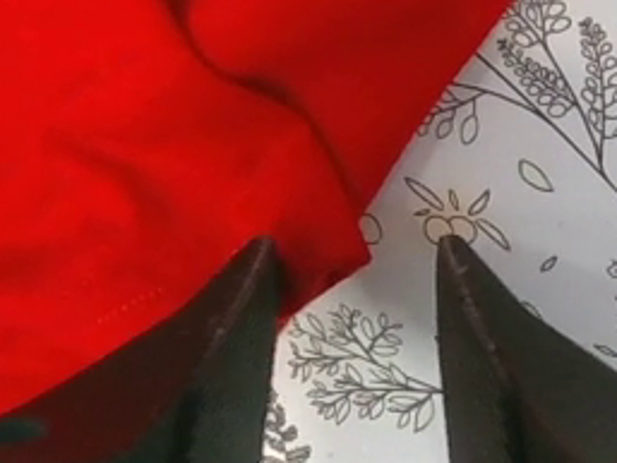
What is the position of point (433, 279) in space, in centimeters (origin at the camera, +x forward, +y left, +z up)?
(15.8, -2.1, -0.8)

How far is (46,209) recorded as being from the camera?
16.8 cm

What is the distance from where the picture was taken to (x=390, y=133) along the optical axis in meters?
0.146

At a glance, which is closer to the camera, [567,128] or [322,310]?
[567,128]

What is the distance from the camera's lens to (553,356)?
0.314 feet

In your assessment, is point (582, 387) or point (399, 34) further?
point (399, 34)

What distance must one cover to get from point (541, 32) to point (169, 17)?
0.058m

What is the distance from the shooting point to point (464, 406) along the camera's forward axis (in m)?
0.093

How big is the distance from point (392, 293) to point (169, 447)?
0.300 feet

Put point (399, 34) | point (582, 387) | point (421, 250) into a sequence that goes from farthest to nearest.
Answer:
point (421, 250)
point (399, 34)
point (582, 387)

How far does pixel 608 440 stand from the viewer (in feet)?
0.239

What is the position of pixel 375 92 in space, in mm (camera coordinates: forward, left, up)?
(142, -10, 21)

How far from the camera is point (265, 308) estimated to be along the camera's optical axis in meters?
0.124

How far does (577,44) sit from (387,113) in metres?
0.030

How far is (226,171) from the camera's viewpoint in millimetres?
155

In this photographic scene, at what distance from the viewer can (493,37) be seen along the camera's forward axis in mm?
140

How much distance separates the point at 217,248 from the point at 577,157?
6.1cm

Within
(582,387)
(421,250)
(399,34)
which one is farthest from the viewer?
(421,250)

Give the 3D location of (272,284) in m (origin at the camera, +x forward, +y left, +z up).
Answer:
(0.135, 0.005, -0.007)

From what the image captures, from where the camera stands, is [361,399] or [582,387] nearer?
[582,387]

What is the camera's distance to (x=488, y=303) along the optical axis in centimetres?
11.2

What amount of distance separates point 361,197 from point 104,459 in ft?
0.307
